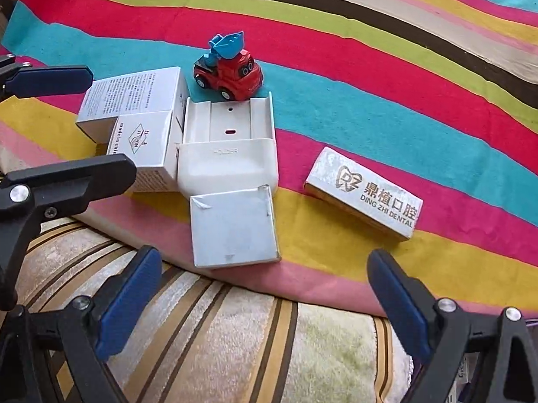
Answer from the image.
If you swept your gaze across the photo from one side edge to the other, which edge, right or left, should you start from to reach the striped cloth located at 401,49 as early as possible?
right
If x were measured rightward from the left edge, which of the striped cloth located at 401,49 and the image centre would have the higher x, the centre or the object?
the object
